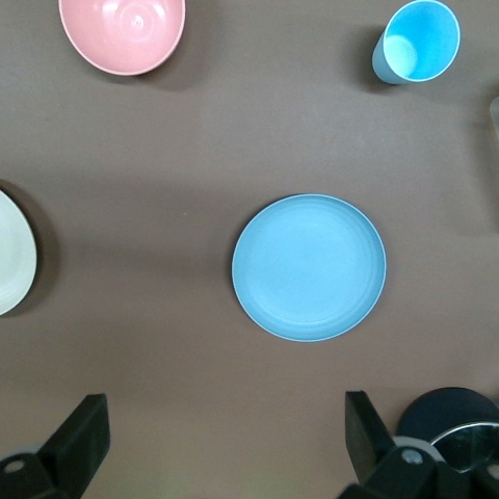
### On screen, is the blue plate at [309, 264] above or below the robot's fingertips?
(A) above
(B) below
A

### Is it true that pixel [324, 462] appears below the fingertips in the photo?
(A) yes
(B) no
A

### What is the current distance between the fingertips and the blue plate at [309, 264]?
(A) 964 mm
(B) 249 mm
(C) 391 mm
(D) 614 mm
C

